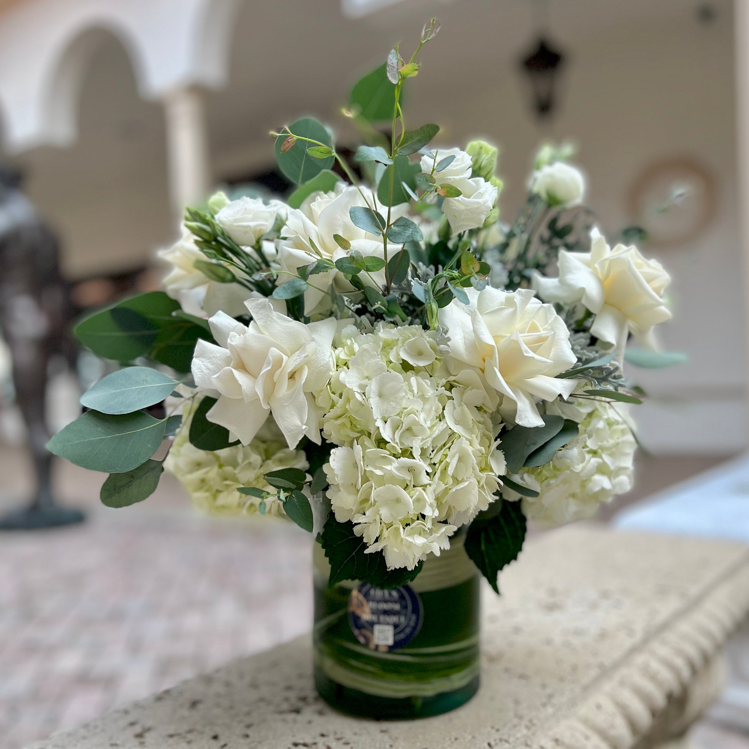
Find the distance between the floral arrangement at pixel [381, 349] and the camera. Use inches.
30.2 in

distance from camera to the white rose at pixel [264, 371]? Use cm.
72.8 cm

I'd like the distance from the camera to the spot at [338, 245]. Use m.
0.774 m

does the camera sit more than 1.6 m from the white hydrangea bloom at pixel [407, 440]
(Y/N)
N

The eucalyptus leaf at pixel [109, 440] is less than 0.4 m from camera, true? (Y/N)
N

